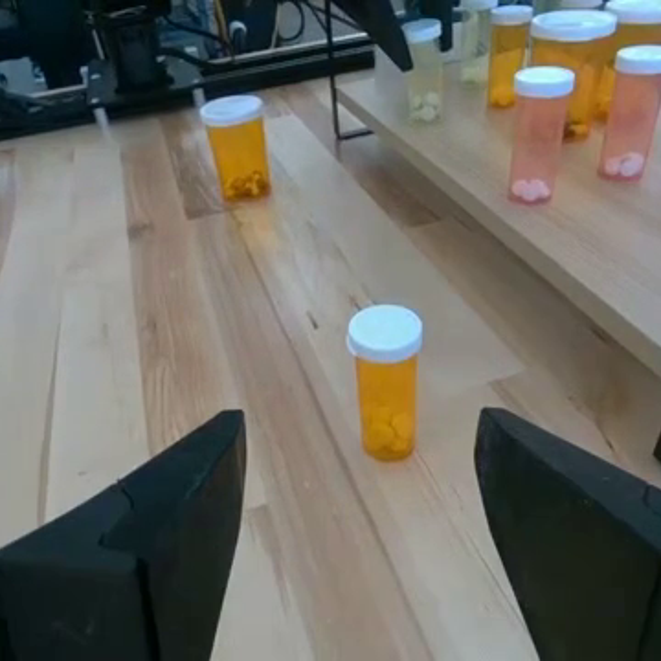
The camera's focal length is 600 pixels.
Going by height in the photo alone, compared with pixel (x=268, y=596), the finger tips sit higher.
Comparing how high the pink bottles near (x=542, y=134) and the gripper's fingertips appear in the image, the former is higher.
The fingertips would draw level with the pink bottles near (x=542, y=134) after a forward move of 21.2 centimeters.
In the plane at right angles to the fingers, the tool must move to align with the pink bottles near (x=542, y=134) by 10.3 centimeters right and 4.5 centimeters up.
